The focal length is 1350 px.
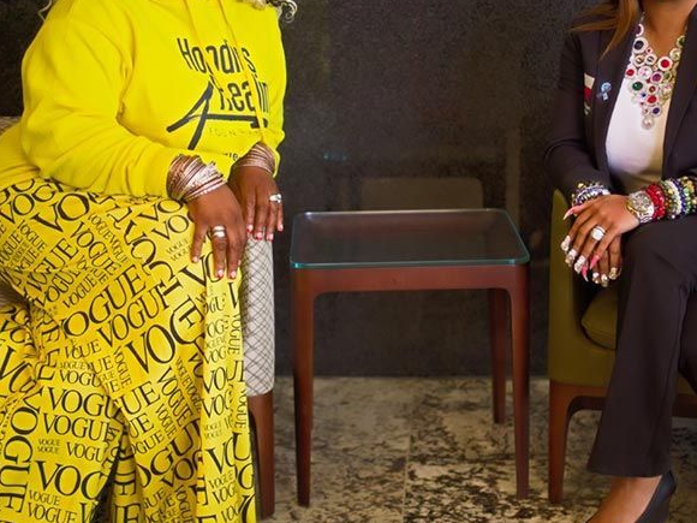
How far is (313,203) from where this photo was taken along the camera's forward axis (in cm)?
371

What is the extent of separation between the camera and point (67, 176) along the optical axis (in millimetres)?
2725

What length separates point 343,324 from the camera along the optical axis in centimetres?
380

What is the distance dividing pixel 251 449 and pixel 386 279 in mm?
513

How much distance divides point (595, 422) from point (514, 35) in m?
1.04

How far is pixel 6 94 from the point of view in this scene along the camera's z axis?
3.65 m

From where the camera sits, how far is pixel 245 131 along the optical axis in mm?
2933

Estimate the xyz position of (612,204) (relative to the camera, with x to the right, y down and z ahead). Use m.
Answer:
(0.55, -0.12, 2.76)

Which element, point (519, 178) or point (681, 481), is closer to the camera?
point (681, 481)

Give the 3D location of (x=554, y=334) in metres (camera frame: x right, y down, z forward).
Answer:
(0.44, 0.16, 2.87)

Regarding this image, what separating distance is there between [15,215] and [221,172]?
428 millimetres

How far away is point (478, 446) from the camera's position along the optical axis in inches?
130

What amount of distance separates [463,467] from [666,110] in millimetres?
958

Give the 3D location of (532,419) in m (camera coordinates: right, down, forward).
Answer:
(0.48, 0.41, 3.48)

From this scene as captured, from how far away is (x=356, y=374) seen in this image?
151 inches

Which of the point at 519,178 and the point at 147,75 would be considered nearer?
the point at 147,75

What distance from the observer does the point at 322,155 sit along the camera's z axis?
3.67 metres

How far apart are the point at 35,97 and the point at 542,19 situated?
1431 millimetres

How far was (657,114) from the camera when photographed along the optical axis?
2.91 m

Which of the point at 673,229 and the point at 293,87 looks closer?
the point at 673,229

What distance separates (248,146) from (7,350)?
664 mm
